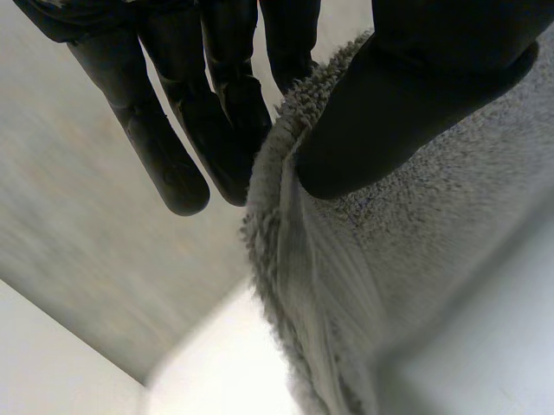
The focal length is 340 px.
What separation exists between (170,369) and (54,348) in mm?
202

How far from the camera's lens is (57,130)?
0.589m

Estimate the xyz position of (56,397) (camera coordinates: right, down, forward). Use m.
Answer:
(-0.322, 0.272, 0.490)

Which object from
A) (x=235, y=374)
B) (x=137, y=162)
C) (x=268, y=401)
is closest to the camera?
(x=268, y=401)

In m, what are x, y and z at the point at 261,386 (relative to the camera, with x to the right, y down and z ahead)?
(-0.021, 0.229, 0.437)

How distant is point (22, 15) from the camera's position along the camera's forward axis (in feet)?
1.806

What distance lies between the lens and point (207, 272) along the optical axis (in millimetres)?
705

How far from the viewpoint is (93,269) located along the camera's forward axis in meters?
0.639

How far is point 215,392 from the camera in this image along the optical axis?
1.623ft

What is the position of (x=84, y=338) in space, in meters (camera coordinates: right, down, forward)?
(-0.373, 0.248, 0.649)

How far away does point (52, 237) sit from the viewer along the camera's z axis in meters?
0.611

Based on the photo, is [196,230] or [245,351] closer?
[245,351]

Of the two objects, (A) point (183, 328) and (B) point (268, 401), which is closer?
(B) point (268, 401)

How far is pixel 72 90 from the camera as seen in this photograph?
1.927 ft

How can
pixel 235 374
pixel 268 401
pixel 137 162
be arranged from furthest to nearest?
pixel 137 162
pixel 235 374
pixel 268 401

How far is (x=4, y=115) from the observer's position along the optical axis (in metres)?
0.564

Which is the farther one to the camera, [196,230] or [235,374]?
[196,230]

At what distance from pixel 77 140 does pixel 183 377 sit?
461mm

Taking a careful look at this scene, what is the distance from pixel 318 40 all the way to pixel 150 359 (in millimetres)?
749

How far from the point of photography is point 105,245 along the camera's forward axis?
0.640 meters

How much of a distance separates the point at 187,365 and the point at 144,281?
18.1 centimetres

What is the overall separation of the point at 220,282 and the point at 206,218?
0.140 metres

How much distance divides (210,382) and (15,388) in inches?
10.30
